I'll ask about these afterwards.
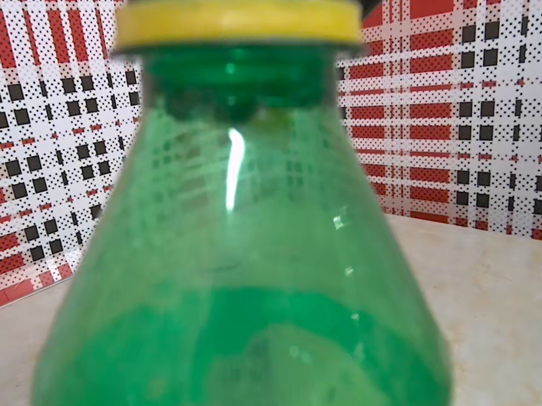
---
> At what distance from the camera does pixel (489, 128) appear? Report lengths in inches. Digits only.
25.6
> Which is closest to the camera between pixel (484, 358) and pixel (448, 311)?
pixel (484, 358)
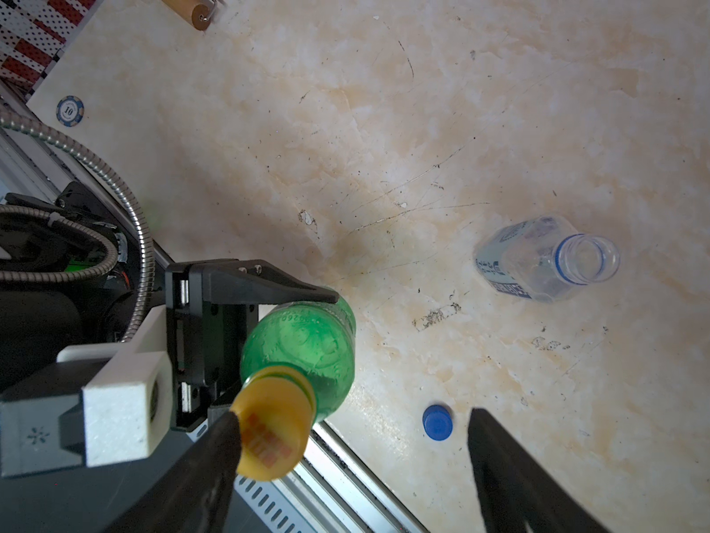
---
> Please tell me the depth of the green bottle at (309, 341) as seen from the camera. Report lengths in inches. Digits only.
6.1
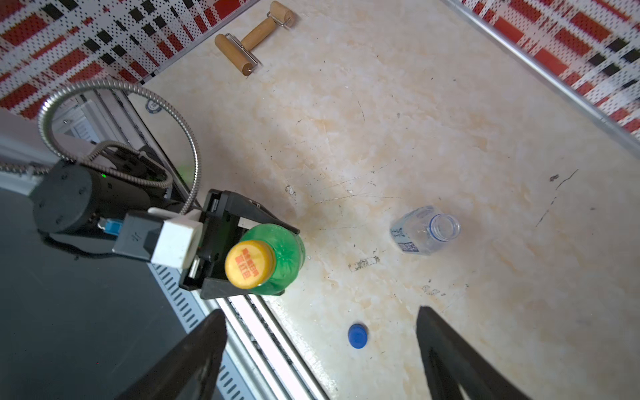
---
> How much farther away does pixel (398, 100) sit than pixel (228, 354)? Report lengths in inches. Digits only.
3.8
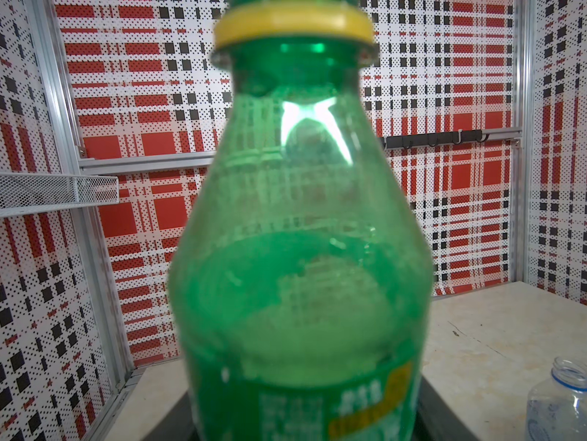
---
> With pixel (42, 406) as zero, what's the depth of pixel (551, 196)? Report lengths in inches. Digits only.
9.6
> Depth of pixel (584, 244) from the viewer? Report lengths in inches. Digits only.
24.6
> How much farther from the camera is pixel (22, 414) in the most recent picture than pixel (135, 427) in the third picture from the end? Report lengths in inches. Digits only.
11.3
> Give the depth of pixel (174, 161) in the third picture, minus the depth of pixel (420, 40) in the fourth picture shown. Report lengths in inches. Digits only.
-6.9
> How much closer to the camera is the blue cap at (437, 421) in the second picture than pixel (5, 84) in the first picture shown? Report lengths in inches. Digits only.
9.5
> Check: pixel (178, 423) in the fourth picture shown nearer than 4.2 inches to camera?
Yes.
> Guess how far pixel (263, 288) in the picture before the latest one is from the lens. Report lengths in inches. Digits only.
7.7
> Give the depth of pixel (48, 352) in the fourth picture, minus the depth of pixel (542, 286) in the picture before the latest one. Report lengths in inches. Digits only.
3.0
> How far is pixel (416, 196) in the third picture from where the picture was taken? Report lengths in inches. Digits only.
17.0
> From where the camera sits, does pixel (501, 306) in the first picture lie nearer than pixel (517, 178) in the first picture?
Yes.
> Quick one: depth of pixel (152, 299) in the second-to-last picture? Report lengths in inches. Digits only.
16.2
